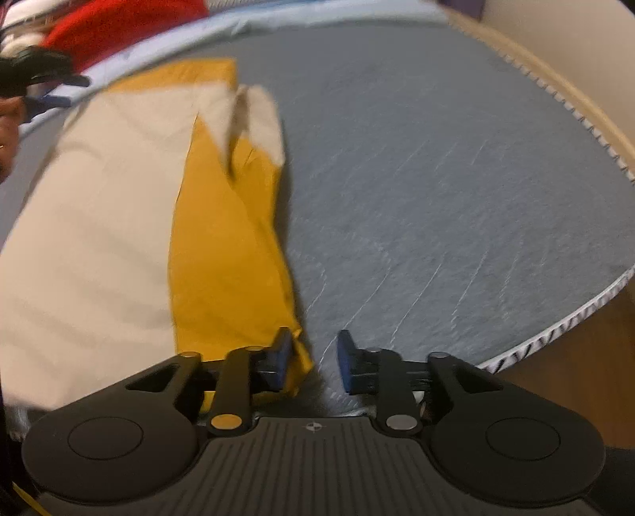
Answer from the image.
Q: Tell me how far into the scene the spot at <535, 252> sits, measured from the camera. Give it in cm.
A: 25.4 centimetres.
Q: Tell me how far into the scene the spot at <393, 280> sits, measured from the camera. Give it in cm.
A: 24.1 centimetres.
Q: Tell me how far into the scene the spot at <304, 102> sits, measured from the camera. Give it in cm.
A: 37.8 centimetres.
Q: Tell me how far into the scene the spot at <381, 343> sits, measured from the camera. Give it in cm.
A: 21.4 centimetres.
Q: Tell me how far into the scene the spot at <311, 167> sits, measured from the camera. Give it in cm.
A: 30.6 centimetres.
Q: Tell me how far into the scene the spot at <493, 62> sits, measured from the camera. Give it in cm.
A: 52.3 centimetres.
